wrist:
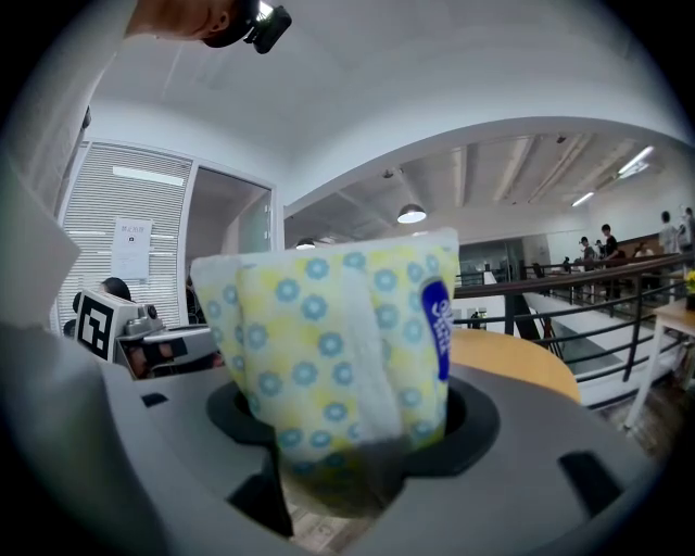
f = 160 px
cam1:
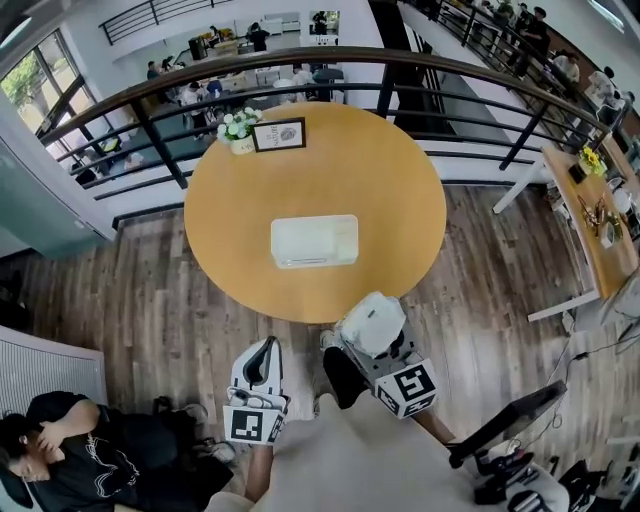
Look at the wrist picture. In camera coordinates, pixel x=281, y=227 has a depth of 1.79 meters.
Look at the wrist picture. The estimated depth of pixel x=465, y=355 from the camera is 0.53 meters.
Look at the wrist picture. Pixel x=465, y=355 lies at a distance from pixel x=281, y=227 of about 1.97 meters.
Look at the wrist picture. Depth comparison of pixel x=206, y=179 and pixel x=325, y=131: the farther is pixel x=325, y=131.
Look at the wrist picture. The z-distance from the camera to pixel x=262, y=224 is 1.75 meters.
